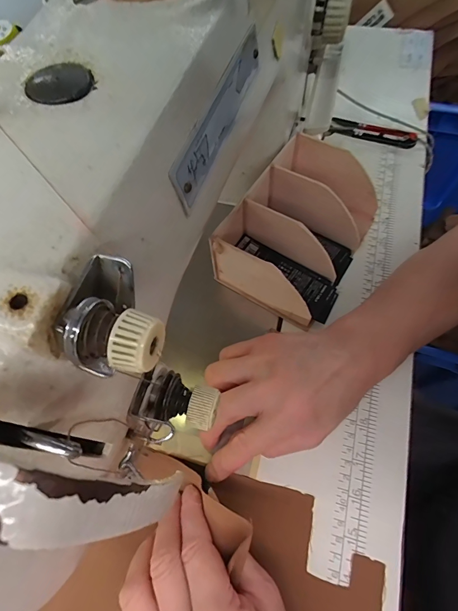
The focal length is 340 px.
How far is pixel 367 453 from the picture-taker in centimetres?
26.0

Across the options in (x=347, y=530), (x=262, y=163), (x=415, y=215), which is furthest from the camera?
(x=415, y=215)

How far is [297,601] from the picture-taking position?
0.743 ft

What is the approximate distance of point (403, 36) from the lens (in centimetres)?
51.9

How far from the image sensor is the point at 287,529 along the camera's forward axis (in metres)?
0.243

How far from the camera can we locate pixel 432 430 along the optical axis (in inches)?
15.91

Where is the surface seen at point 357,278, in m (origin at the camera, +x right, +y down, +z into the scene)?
(0.123, -0.026, 0.326)

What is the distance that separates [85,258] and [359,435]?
0.251 meters

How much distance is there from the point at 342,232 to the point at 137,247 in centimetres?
25.6

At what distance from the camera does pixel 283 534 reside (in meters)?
0.242

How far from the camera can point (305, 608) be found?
0.737ft

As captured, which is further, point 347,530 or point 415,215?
point 415,215

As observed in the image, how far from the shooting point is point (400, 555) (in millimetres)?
231

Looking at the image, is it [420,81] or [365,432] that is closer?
[365,432]

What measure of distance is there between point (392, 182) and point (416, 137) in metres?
0.077

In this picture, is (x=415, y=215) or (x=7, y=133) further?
(x=415, y=215)

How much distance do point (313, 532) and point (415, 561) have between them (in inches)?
5.97

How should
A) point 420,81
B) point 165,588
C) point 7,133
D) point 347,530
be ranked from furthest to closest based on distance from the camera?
point 420,81 > point 347,530 > point 165,588 > point 7,133

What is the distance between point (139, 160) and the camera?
0.104 meters

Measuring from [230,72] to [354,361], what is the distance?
191mm

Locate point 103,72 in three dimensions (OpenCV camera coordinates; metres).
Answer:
(-0.041, -0.076, 0.112)

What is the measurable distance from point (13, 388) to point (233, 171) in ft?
0.980

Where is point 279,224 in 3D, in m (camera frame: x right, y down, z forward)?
(0.043, -0.068, 0.287)
